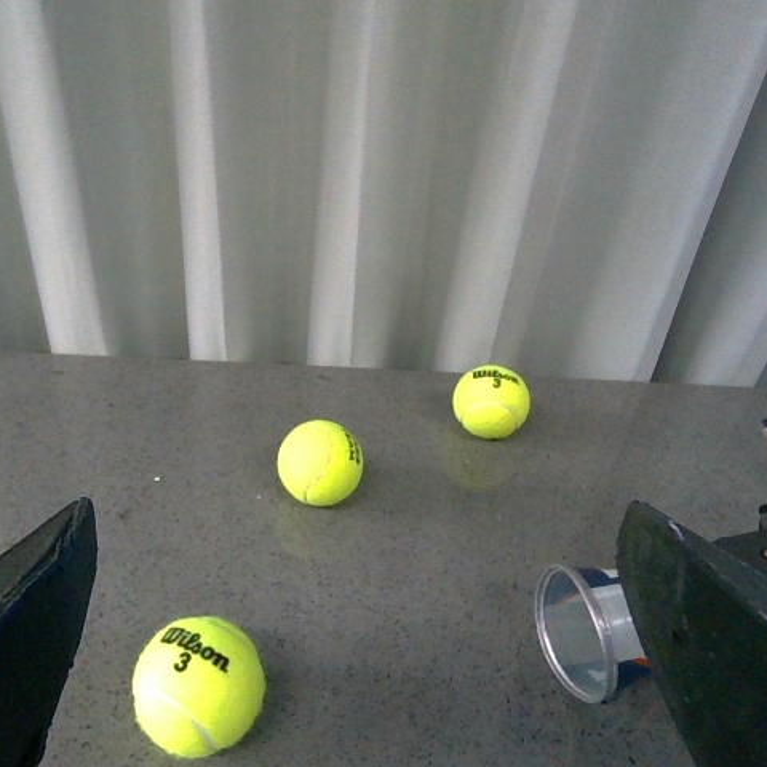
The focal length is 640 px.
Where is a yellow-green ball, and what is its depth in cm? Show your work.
Position in the image: (200, 678)
Edges: (133, 687), (264, 687)
Size in pixels = 264 - 133 = 131 px
Physical size ~ 6.7 cm
Distance = focal length * physical size / size in pixels = 640 * 6.7 / 131 = 32.7 cm
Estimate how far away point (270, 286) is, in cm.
68.5
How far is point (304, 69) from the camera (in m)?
0.564
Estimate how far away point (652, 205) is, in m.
0.617
